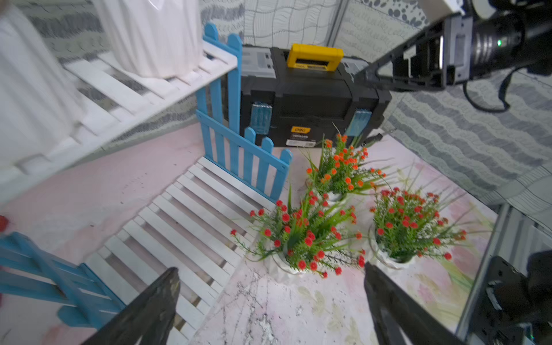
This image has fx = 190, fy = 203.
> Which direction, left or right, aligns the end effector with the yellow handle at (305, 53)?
Right.
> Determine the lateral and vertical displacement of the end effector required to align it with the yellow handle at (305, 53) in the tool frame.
Right: 73 millimetres / up: 107 millimetres.
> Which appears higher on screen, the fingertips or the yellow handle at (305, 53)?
The yellow handle at (305, 53).
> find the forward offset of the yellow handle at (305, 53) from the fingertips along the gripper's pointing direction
Approx. 424 millimetres.
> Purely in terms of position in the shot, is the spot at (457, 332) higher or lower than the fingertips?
Lower.
